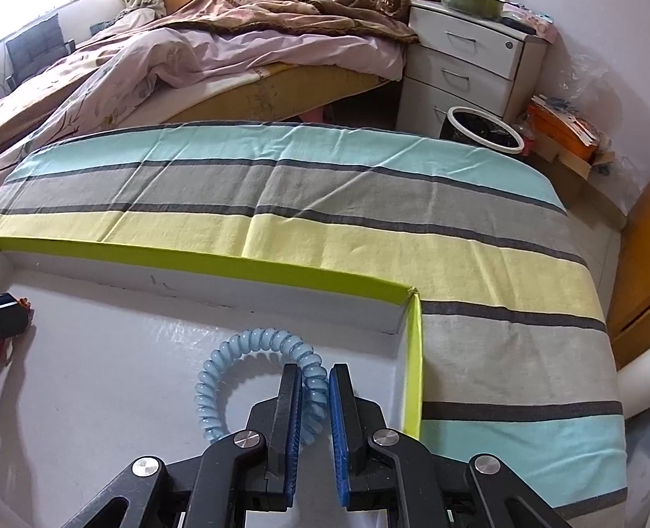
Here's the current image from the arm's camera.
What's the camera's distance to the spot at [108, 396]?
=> Maybe 12 centimeters.
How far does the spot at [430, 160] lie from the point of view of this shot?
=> 23 centimeters.
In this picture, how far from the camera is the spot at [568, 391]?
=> Roughly 12 centimeters.
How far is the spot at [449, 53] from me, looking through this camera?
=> Approximately 84 centimeters.
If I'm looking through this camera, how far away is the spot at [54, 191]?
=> Close to 22 centimeters.
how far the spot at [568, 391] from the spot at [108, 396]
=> I get 22 centimeters.
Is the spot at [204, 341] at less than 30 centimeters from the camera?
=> Yep
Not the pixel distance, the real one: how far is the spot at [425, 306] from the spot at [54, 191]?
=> Straight line: 31 centimeters.
